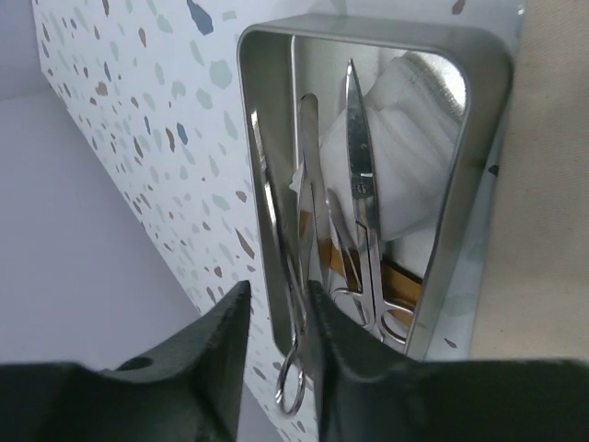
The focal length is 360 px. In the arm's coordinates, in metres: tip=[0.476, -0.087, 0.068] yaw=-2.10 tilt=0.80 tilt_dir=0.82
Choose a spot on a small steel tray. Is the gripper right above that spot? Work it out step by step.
Small steel tray: pixel (479, 138)
Where the gripper would land: (340, 239)
Error right in the image ≈ 0.045 m
Error up in the image ≈ 0.067 m
Image right, in the arm's axes = (cos(yaw), sin(yaw)) = (cos(-2.10), sin(-2.10)) = (-0.505, -0.863)
Image up, in the arm's axes = (-sin(yaw), cos(yaw)) = (0.863, -0.505)
Move = error right · image right + error up · image up = 0.045 · (-0.505, -0.863) + 0.067 · (0.863, -0.505) = (0.035, -0.073) m
New position = tip + move = (0.476, -0.087) + (0.035, -0.073) = (0.511, -0.160) m
Distance to move = √(0.035² + (-0.073)²) = 0.081 m
Lined up (within 0.02 m)? 0.081 ≥ 0.02, so no
